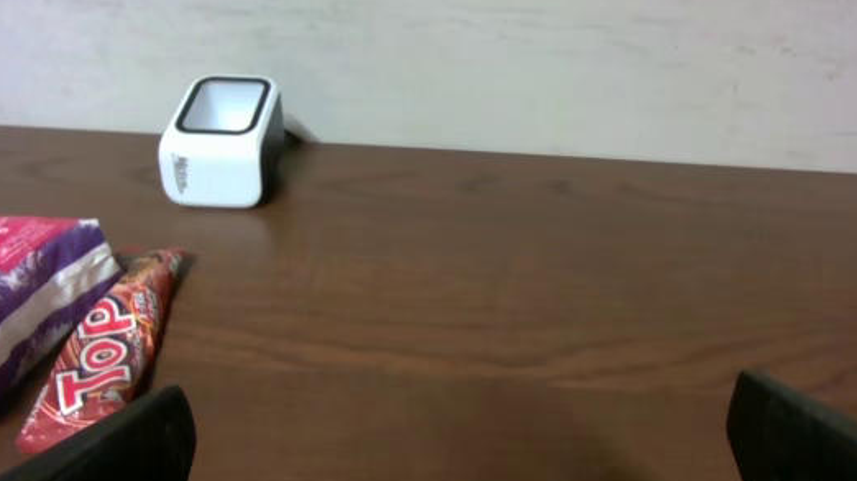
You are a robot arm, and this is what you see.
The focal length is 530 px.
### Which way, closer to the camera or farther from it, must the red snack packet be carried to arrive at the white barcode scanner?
Farther

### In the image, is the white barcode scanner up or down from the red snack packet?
Up

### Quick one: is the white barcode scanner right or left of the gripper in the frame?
Left

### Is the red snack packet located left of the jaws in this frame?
Yep

